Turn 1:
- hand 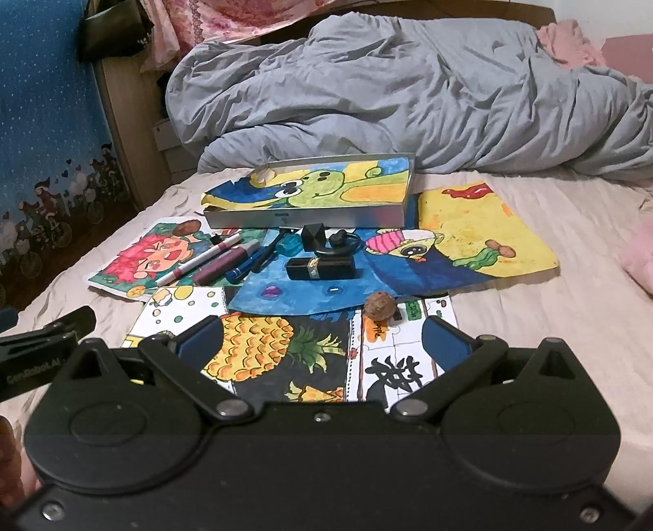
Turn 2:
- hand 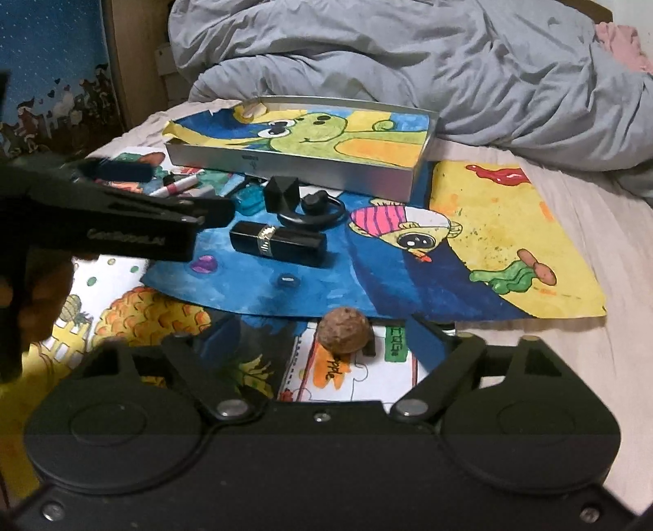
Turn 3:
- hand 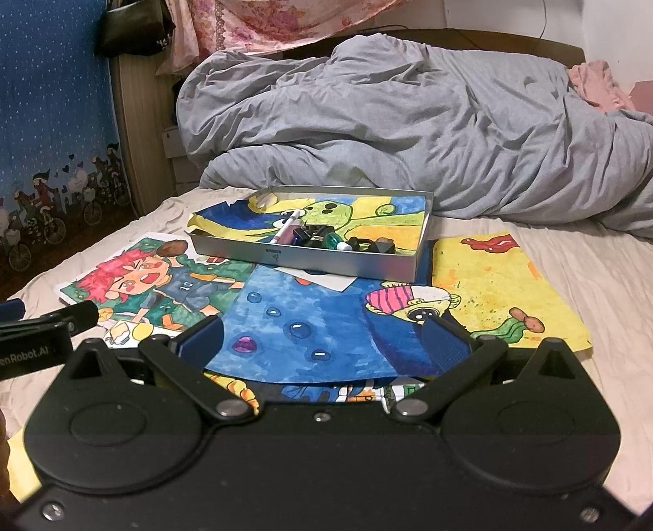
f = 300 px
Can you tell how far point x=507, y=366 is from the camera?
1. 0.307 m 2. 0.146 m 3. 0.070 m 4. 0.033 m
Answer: 3
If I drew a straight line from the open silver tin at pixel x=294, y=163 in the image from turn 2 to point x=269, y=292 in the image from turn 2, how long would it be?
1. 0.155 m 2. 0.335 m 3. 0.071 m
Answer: 1
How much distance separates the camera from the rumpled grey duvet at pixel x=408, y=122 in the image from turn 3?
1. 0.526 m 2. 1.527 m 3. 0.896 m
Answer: 1
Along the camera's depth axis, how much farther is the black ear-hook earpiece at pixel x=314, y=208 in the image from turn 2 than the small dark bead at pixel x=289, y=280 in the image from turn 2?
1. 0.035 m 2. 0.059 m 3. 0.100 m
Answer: 2
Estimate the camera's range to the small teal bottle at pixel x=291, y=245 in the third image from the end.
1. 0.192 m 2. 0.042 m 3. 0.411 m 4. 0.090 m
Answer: 3
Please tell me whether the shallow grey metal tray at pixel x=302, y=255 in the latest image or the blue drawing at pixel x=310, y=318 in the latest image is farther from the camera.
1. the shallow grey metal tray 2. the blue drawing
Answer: 1
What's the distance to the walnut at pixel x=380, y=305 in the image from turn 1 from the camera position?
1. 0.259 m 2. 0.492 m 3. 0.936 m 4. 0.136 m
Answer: 1
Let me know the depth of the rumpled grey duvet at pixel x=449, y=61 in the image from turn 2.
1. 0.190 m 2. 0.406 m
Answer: 2
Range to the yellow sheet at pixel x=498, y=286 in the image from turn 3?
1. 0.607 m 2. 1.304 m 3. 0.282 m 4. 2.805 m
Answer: 3
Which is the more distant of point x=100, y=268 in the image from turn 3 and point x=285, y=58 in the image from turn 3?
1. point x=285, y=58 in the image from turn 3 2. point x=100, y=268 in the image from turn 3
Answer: 1
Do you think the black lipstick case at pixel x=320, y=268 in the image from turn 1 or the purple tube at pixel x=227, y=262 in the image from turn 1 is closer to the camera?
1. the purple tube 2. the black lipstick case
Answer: 2
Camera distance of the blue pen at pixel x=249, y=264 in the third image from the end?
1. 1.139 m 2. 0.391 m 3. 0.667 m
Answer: 2
